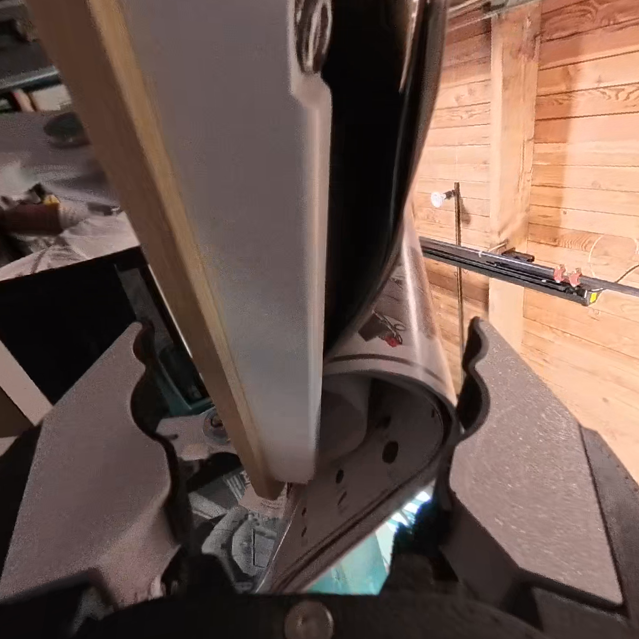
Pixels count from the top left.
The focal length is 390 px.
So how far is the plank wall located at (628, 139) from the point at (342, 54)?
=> Around 2833 millimeters.
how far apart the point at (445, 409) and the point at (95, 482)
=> Around 114 millimeters.
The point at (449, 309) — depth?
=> Around 4071 millimeters.
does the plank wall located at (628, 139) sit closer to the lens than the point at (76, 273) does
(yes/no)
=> No.
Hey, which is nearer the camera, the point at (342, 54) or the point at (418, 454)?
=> The point at (342, 54).
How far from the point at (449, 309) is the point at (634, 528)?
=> Around 4204 millimeters.
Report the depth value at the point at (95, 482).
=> Around 69 millimeters.
